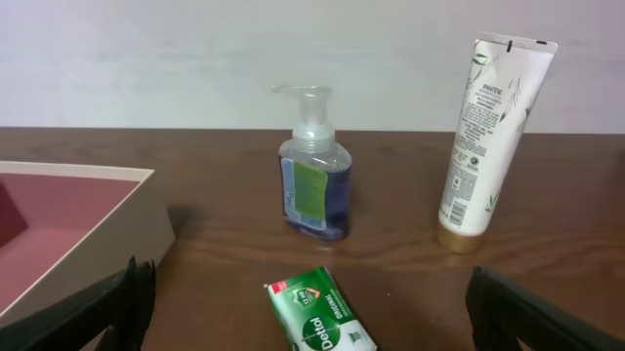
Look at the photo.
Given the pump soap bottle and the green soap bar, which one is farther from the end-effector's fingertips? pump soap bottle
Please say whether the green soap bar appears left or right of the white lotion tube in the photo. left
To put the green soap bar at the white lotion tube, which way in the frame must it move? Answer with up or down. up
